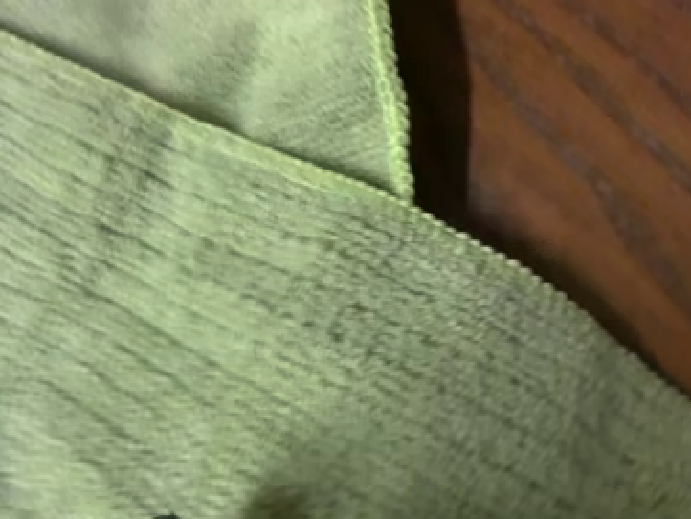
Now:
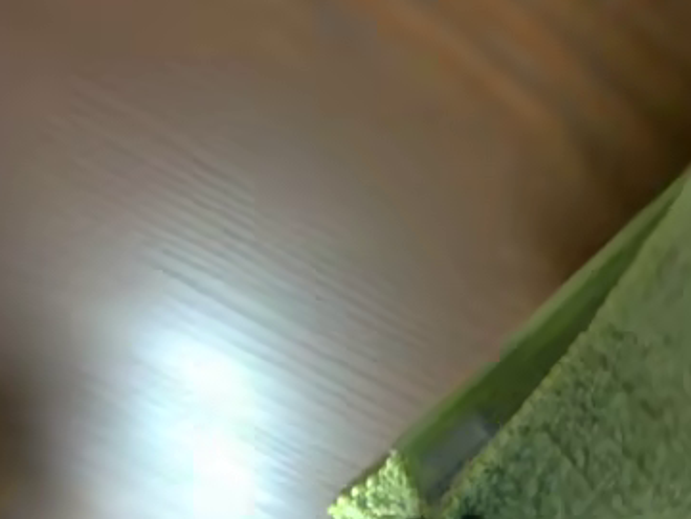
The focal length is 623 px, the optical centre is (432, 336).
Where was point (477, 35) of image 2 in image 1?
out of view
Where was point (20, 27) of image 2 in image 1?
out of view
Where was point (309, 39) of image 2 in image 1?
out of view
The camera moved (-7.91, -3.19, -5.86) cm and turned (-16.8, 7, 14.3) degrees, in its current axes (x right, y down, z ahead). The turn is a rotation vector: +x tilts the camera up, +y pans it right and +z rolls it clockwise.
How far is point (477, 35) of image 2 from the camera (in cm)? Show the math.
Match in image 1: out of view, so can't triangulate
Depth ≈ 17.5 cm
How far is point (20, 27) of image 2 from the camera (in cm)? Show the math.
Match in image 1: out of view, so can't triangulate
Depth ≈ 18.1 cm
